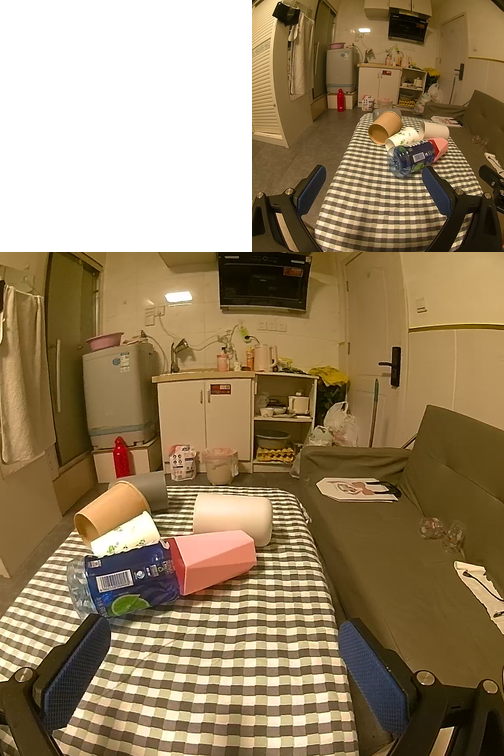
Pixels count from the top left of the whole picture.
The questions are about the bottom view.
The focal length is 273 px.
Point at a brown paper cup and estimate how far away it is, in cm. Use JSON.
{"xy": [113, 515], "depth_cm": 34.2}
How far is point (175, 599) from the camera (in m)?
0.281
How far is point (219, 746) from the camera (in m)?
0.158
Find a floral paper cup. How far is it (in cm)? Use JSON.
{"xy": [126, 538], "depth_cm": 30.1}
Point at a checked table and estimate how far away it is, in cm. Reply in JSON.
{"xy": [217, 684], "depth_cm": 20.6}
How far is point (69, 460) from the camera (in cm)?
164.2
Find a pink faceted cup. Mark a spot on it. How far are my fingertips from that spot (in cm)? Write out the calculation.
Where the fingertips would meet: at (228, 613), depth ≈ 12.9 cm
Pink faceted cup: at (217, 560), depth ≈ 28.2 cm
Forward = object depth − fingertip depth = 28.2 − 12.9 = 15.3 cm
Right of the fingertips ≈ -1.1 cm
Down from the fingertips ≈ -1.4 cm
Distance = √(forward² + right² + down²) = √(15.3² + (-1.1)² + (-1.4)²) = 15.4 cm
